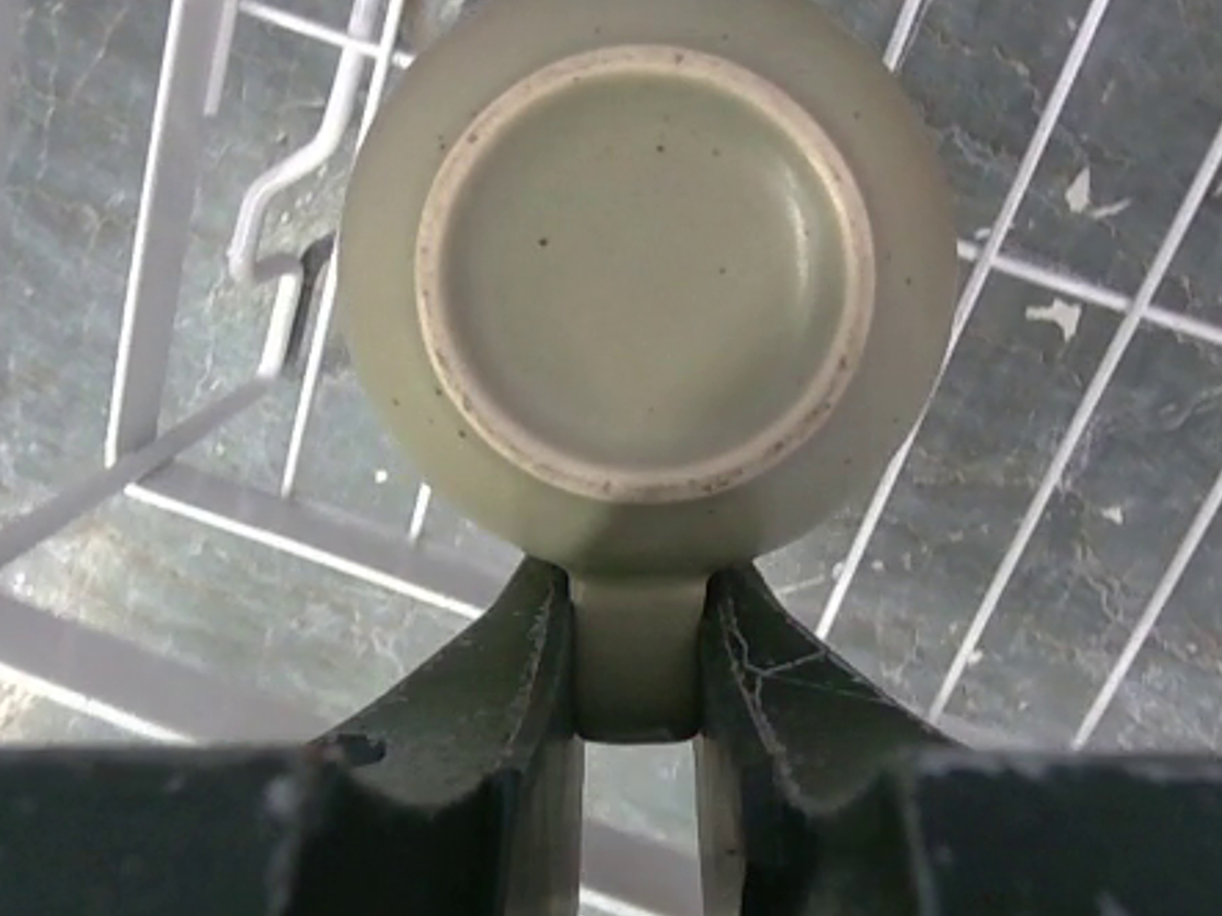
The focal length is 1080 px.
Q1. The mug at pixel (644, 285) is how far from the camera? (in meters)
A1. It's roughly 0.093 meters from the lens.

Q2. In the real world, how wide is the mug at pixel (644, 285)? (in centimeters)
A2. Somewhere near 5.6 centimeters.

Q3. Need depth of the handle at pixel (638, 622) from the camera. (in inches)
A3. That's 4.3 inches.

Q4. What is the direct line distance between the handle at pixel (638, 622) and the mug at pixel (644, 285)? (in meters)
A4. Roughly 0.035 meters.

